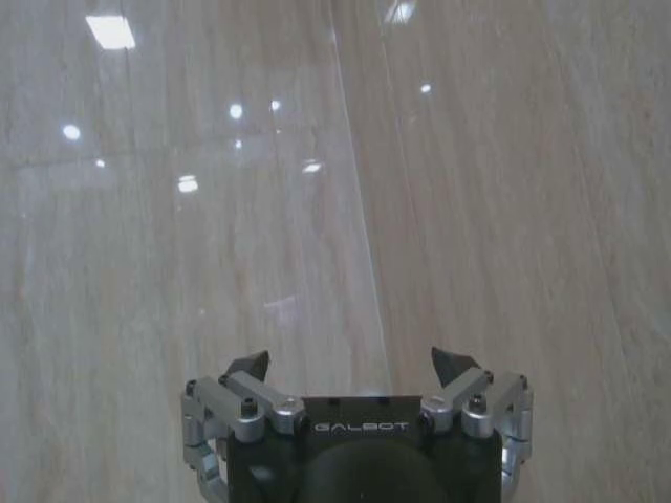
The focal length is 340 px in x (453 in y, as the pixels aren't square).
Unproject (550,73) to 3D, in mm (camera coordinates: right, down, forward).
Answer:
(186, -120, 294)

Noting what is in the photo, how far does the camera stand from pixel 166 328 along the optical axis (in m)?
0.69

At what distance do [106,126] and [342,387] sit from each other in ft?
2.04

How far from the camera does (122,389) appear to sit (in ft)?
2.15

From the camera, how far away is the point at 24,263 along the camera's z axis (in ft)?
2.16

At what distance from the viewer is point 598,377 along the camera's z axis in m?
0.28

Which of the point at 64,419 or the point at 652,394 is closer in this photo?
the point at 652,394

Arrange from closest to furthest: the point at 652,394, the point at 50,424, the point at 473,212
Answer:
the point at 652,394
the point at 473,212
the point at 50,424

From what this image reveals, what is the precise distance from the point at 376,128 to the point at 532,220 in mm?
403

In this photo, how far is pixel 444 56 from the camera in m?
0.44

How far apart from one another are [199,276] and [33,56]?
45.6cm

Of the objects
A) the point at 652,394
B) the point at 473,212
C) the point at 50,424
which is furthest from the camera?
the point at 50,424

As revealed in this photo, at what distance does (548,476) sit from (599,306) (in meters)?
0.16

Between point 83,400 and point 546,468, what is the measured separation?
0.76 metres

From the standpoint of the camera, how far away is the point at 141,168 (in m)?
0.70

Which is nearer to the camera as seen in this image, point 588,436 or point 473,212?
point 588,436

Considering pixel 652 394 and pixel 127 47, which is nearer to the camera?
pixel 652 394

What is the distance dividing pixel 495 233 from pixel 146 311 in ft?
2.14

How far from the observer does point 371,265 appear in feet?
2.60

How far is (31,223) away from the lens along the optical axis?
0.67 meters

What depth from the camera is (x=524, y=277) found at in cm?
35.0

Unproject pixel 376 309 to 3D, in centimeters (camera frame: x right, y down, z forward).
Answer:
(8.9, 9.0, 77.8)

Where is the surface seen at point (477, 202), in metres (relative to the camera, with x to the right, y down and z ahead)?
(0.169, -0.049, 0.411)
